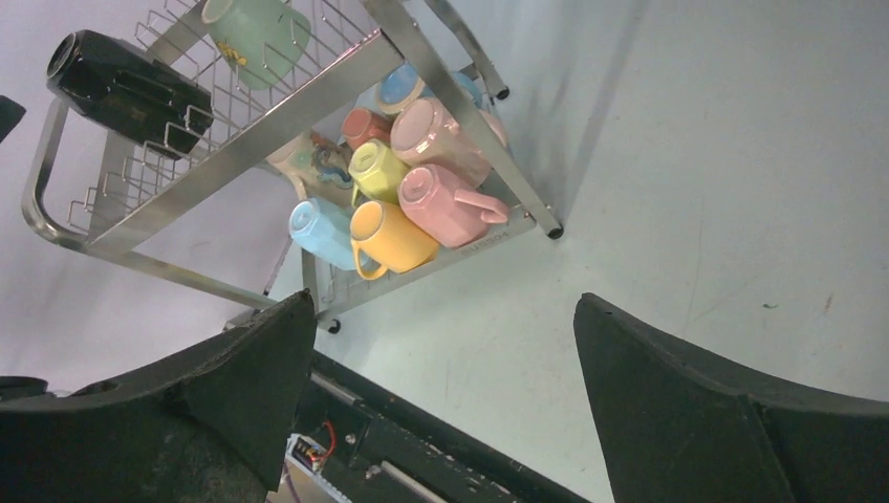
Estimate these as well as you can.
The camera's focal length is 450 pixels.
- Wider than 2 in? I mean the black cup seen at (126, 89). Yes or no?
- Yes
